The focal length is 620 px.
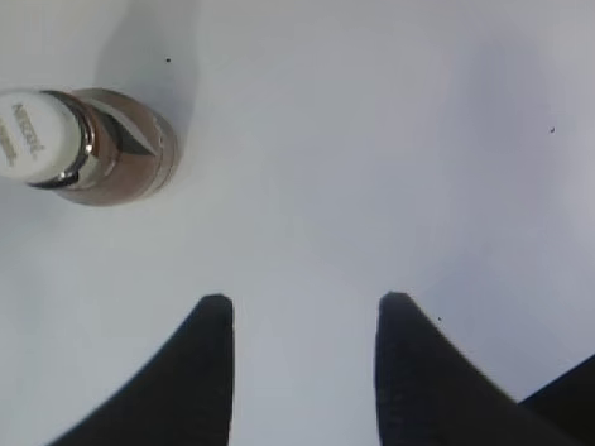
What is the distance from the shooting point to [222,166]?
1.221 ft

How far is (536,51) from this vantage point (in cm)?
37.2

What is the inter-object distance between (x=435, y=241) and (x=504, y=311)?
0.060 metres

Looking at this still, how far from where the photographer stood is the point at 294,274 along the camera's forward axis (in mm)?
378

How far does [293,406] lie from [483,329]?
124 mm

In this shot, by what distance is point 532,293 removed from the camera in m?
0.384

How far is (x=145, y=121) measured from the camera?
294 mm

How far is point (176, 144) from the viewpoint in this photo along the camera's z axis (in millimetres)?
358

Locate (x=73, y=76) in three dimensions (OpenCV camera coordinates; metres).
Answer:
(-0.133, -0.087, 0.365)

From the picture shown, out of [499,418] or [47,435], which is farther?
[47,435]

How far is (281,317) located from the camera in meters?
0.380

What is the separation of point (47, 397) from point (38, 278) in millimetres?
70

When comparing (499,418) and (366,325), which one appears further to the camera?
(366,325)

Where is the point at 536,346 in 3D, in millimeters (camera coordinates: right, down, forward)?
(145, 74, 387)

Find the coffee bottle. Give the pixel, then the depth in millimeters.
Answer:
(99, 143), 239 millimeters

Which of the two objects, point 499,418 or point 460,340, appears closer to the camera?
point 499,418

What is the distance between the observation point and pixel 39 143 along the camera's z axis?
0.206m

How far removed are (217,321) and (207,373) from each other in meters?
0.014
